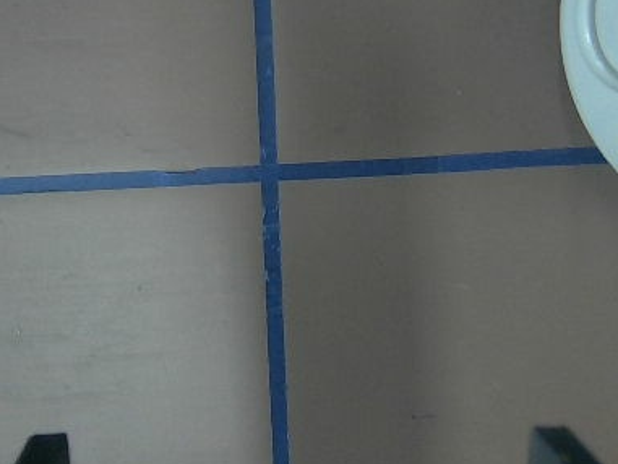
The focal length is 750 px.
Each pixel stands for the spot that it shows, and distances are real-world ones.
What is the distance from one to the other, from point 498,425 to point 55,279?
10.93 inches

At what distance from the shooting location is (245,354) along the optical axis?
44.9cm

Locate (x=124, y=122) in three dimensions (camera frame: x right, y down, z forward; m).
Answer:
(-0.104, -0.062, 0.414)

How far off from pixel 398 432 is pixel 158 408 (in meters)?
0.145

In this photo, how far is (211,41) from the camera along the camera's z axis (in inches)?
16.12

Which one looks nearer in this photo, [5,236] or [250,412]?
[5,236]

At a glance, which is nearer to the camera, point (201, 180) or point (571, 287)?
point (201, 180)

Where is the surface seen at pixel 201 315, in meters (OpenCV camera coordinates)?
(-0.063, 0.049, 0.441)

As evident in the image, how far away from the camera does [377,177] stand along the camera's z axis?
0.435 meters

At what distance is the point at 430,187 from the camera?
0.439 meters

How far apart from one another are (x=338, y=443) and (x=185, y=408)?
9.4 centimetres

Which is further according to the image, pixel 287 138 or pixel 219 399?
pixel 219 399

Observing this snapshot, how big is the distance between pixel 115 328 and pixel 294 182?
0.135m

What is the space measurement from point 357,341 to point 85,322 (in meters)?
0.161

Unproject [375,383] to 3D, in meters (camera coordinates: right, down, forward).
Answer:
(0.039, 0.090, 0.460)

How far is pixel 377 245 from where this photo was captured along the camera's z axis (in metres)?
0.443

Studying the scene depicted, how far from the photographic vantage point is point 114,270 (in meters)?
0.430

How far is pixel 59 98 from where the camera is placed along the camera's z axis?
0.407 m

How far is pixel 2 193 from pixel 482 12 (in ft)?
0.952

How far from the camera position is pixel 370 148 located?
16.97 inches

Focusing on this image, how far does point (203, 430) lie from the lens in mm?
456
